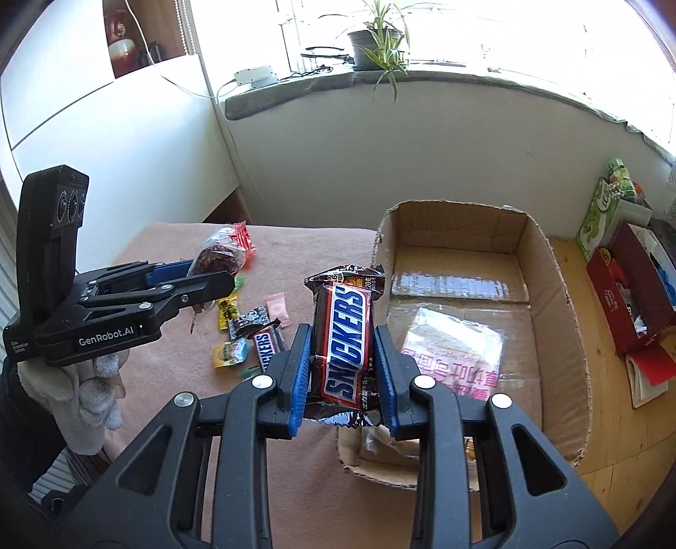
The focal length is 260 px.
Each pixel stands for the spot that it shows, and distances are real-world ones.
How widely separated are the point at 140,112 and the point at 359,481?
811mm

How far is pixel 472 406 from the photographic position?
68 mm

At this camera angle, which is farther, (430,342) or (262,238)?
(262,238)

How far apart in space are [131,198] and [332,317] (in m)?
0.660

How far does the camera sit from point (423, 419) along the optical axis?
0.216 ft

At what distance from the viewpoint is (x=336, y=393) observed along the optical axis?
0.096m

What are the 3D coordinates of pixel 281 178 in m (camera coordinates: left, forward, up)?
(0.186, 0.789, 0.284)

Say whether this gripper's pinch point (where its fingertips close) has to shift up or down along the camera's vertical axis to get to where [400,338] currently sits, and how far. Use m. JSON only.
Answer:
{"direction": "down", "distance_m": 0.030}

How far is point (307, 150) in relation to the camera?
69.6 centimetres

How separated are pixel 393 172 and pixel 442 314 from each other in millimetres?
564

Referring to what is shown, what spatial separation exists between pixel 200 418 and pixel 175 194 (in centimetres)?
74.3

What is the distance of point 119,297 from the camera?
0.107m

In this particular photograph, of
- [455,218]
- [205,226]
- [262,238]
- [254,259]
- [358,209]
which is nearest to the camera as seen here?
[455,218]

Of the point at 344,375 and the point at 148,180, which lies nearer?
the point at 344,375

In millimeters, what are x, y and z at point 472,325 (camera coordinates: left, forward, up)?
(-106, 184, -47)

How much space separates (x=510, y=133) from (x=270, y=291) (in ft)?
2.126

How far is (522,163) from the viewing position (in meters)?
0.521

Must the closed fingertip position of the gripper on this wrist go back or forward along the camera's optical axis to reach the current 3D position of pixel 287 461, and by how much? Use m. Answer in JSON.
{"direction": "forward", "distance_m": 0.033}

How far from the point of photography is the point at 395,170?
2.182 ft

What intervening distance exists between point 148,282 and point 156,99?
0.644 m

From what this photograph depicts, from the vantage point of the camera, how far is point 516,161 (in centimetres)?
52.4

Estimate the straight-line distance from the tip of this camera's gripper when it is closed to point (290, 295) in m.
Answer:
0.173

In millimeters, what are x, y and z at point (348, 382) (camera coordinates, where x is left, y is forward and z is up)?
(-4, 98, -47)

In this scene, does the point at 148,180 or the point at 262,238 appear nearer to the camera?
the point at 262,238

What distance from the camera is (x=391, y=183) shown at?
697 millimetres

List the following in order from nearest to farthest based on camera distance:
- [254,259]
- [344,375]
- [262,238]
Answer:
1. [344,375]
2. [254,259]
3. [262,238]

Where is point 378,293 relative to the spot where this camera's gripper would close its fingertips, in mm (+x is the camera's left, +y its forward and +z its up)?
(-19, 2, 23)
